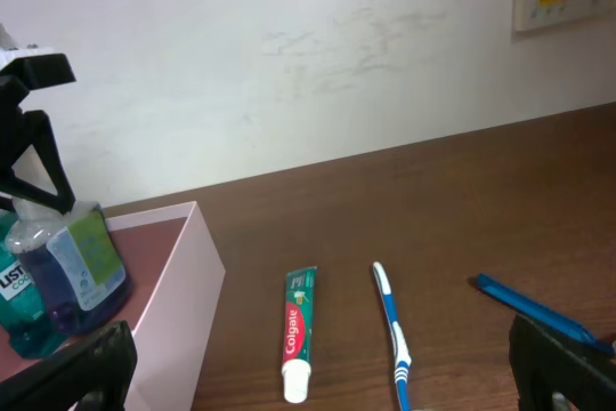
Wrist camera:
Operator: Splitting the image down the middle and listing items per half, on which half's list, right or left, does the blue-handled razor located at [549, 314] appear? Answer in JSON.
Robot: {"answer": "right"}
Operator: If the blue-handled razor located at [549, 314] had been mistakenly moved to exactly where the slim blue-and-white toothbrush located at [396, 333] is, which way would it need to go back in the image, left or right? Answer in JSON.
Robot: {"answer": "right"}
